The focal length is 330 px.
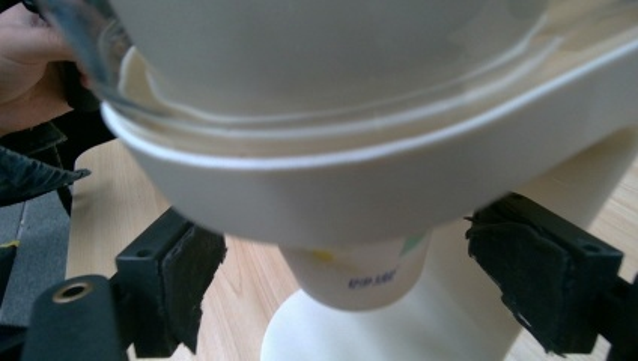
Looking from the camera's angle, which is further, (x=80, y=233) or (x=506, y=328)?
(x=80, y=233)

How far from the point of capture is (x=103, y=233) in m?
0.30

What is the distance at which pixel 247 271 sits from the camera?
0.824ft

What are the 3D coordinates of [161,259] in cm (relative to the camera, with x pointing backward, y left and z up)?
(-6.4, 3.1, -1.6)

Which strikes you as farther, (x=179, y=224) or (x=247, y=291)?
(x=247, y=291)

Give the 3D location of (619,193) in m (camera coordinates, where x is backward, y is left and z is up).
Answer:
(-0.258, -0.239, -0.010)

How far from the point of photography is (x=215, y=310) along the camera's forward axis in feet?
0.75

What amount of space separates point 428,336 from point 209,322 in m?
0.14

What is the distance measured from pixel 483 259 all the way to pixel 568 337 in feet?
0.08

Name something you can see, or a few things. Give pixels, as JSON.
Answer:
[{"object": "collar", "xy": [361, 188]}, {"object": "lowest cup", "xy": [361, 274]}]

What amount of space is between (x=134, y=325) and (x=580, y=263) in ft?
0.28

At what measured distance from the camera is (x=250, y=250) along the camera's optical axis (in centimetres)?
26.6

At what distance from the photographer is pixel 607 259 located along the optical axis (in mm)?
61

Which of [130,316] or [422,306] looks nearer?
[130,316]

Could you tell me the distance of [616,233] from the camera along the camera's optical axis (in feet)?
0.76

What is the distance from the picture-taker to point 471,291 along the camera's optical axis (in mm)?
154

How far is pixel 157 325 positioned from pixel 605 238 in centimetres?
28.8

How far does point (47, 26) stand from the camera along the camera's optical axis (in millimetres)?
204
